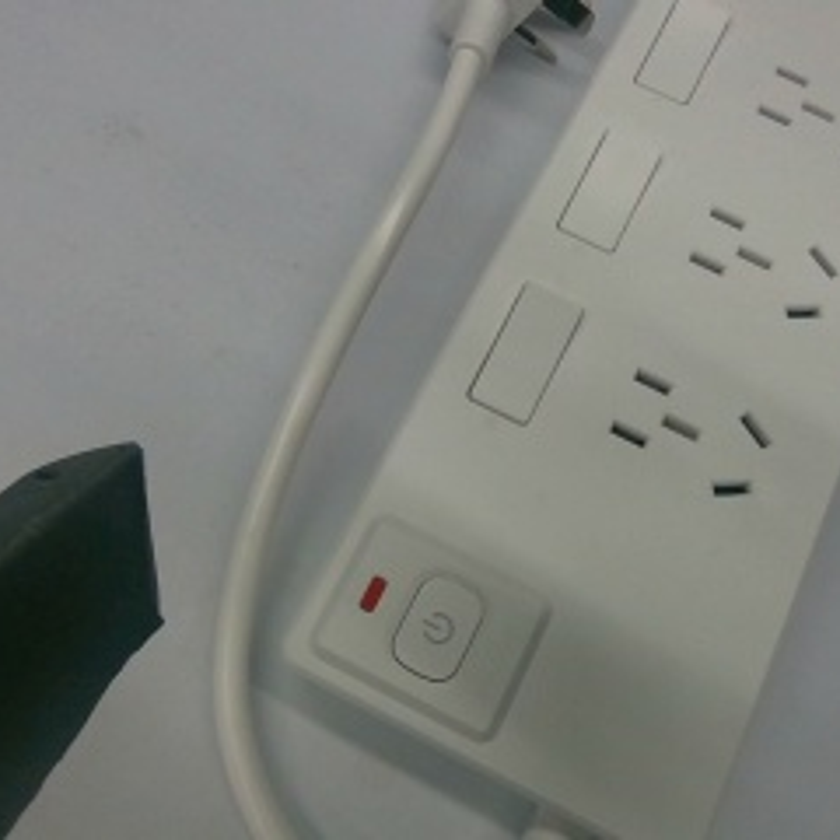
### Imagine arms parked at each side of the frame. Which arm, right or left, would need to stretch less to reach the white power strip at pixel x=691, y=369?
right

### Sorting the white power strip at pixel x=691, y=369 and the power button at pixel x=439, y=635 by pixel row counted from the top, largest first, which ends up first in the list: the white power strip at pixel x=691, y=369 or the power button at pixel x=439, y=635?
the power button

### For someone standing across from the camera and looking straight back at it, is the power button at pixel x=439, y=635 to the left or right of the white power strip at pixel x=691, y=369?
right

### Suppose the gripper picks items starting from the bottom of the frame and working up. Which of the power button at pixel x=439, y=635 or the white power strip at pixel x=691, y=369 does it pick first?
the power button

